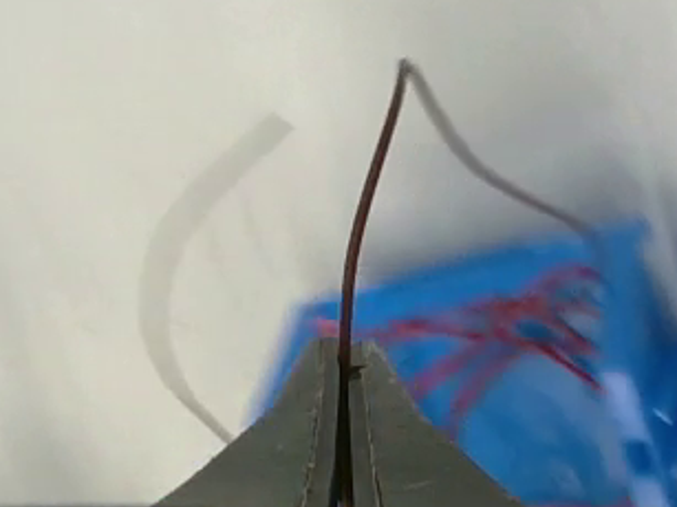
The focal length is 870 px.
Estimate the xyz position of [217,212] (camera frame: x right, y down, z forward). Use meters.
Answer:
(-0.066, -0.022, 0.472)

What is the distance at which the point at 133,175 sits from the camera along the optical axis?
1.634ft

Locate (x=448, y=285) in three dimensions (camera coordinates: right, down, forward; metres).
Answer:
(0.045, 0.013, 0.352)

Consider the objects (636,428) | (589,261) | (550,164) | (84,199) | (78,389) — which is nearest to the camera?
(636,428)

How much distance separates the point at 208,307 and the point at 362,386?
1.249ft

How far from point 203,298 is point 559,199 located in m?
0.211

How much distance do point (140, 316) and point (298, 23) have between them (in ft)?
0.660

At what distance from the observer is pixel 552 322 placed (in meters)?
0.383

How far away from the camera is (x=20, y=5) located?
0.517 m

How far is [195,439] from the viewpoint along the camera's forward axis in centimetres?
51.3

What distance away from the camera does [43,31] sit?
0.512 m

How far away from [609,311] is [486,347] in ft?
0.411

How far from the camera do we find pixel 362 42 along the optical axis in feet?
1.346

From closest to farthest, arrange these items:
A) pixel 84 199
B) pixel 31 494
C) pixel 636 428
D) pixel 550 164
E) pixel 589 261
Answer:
pixel 636 428 < pixel 589 261 < pixel 550 164 < pixel 84 199 < pixel 31 494

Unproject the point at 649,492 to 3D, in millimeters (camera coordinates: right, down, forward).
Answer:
(98, 75, 267)

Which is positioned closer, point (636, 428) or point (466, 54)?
point (636, 428)

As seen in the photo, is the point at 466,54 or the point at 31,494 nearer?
the point at 466,54

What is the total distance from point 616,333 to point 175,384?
0.307 m

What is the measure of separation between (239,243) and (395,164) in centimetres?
10.5

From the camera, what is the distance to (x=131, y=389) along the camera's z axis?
53.1 centimetres

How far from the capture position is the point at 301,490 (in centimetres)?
8.2

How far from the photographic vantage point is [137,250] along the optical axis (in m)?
0.507

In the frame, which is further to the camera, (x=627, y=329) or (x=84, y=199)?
(x=84, y=199)
